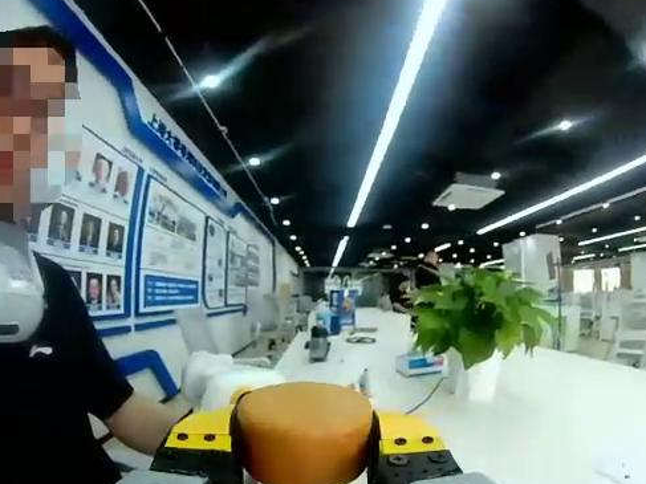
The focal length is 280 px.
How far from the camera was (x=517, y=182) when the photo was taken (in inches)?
135.24

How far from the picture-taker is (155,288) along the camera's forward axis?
1916 millimetres

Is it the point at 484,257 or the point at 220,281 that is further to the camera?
the point at 484,257

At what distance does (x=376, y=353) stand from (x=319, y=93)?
7.447 ft

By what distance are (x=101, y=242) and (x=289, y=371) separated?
4.613ft

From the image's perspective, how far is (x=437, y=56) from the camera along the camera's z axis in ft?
5.96

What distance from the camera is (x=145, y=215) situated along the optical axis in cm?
183.9

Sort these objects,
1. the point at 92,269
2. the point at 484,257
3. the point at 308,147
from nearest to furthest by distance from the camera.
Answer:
the point at 92,269 < the point at 308,147 < the point at 484,257

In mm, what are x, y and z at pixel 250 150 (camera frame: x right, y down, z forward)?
(-898, -1175, 3348)

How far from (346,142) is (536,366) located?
294.9cm

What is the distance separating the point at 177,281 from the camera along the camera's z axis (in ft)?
7.49

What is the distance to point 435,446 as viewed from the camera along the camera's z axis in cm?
6.6

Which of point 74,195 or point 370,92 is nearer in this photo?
point 74,195

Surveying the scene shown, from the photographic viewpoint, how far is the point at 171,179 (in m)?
2.25

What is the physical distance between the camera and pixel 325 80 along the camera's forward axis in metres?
2.21

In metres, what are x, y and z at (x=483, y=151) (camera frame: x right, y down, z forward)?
(2.008, -1.182, 3.001)

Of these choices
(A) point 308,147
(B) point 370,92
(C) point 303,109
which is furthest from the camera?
(A) point 308,147

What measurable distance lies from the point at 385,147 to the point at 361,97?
698 mm

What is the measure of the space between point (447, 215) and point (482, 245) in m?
1.10

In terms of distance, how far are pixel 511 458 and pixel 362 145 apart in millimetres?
3273

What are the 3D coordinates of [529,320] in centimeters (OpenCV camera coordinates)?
(44.5, 14.9, 46.3)

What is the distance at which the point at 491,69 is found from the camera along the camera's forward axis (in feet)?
5.81

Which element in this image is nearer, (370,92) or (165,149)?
(165,149)
